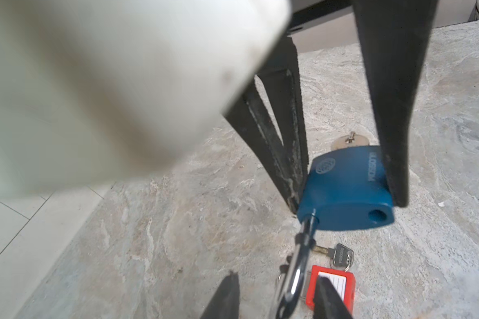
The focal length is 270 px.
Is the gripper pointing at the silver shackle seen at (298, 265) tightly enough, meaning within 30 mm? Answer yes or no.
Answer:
Yes
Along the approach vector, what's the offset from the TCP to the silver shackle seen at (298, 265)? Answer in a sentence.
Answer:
Ignoring sideways offset, the silver shackle seen at (298, 265) is ahead of the fingertips along the gripper's axis by 9 mm.
